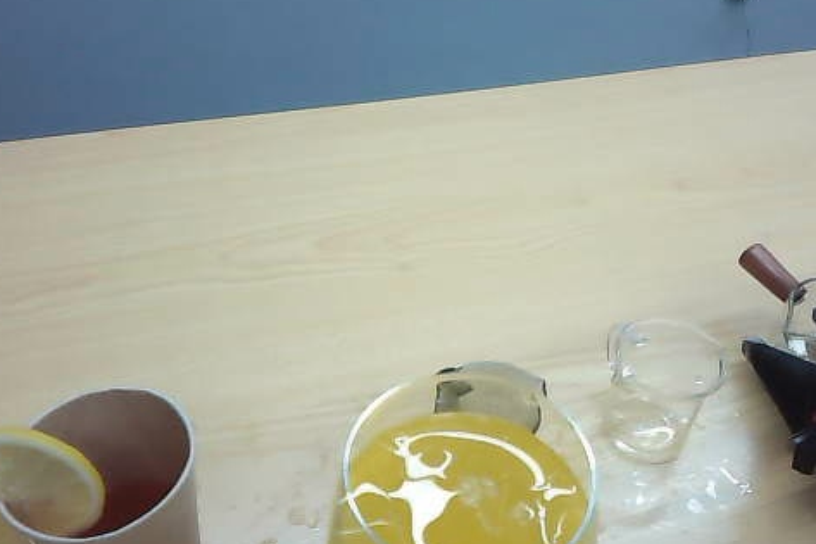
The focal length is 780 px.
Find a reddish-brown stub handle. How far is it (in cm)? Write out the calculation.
Pixel: (759, 263)
Edges: (746, 249), (791, 294)
Size in pixels = sqrt((791 - 746)^2 + (294 - 249)^2) = 64 px
Real size ≈ 4.1 cm
Distance from the camera = focal length * real size / size in pixels = 780 * 4.1 / 64 = 50.0 cm
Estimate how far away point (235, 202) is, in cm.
60.0
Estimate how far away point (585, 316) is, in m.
0.54
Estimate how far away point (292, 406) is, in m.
0.46
